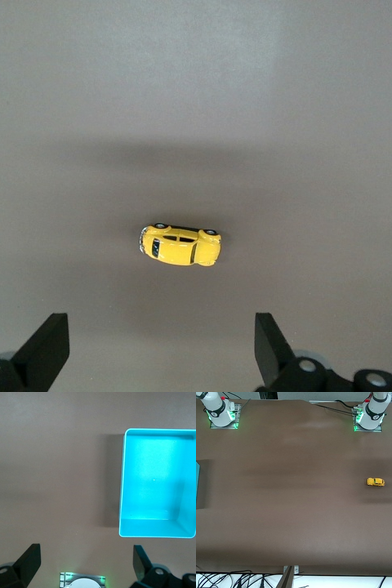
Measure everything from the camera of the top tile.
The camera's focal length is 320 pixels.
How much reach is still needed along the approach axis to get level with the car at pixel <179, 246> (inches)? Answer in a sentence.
Moving straight along its axis, the tool tip reaches the level of the car at pixel <179, 246> after 9.5 in.
